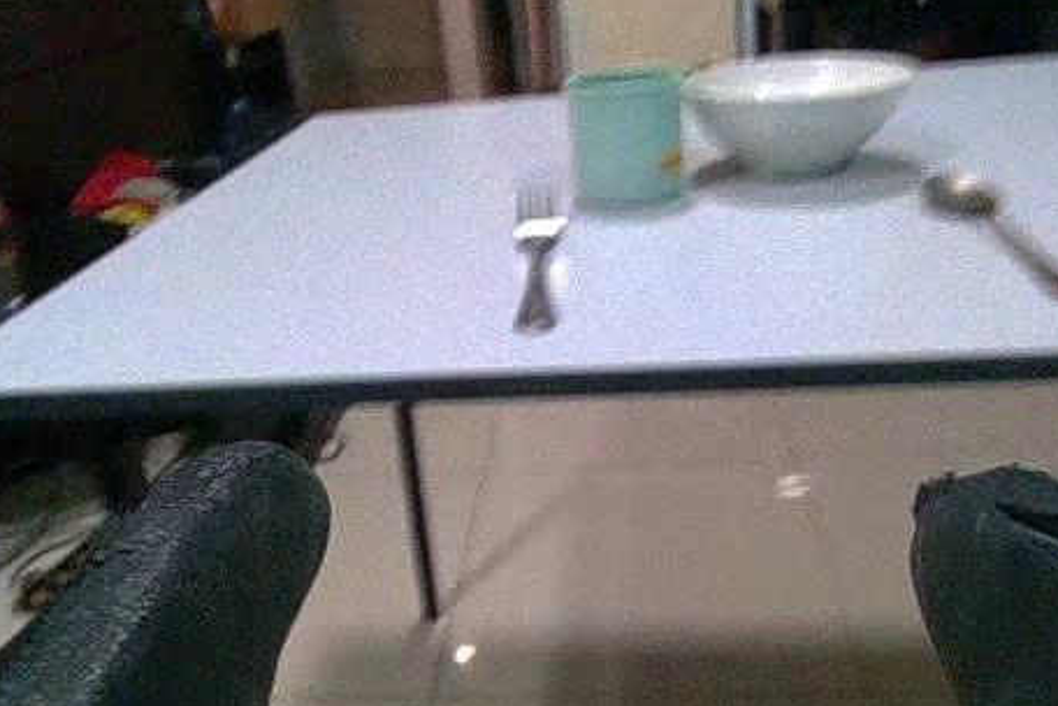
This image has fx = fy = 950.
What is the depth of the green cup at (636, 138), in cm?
59.3
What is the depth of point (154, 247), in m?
0.638
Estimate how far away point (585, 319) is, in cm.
44.6
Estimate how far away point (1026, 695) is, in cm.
7.8
